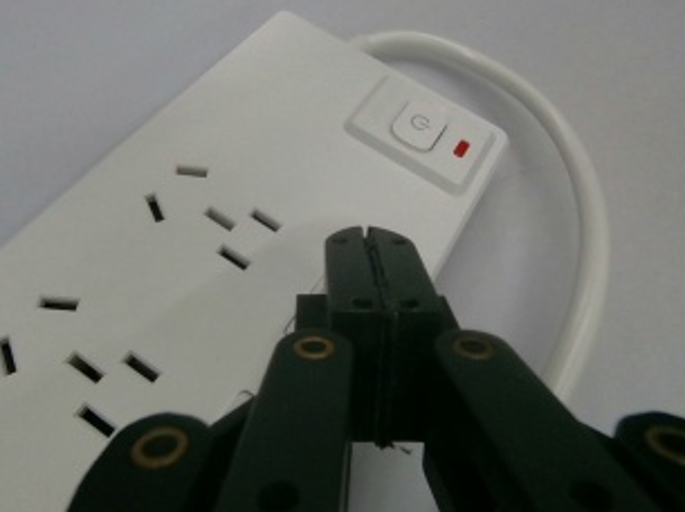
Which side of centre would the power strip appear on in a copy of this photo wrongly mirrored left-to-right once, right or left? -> right
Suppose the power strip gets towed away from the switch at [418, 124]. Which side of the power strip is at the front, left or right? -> left
